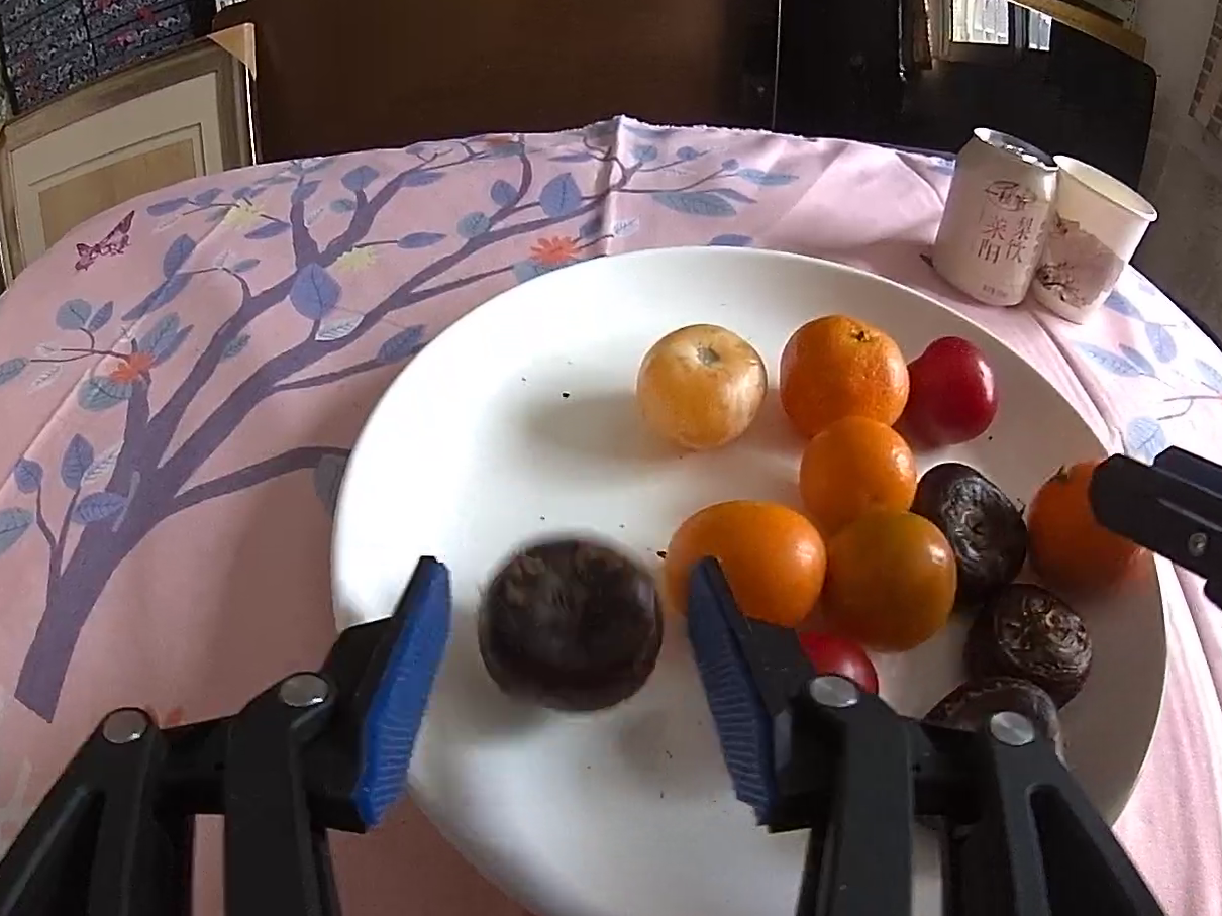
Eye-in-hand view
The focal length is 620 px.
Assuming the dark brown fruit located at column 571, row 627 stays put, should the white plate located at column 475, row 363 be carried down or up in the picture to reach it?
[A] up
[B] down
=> B
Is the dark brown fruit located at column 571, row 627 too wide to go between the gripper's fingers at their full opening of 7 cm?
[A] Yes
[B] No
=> B
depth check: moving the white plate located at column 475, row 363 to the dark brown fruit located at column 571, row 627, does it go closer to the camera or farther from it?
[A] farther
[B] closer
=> B
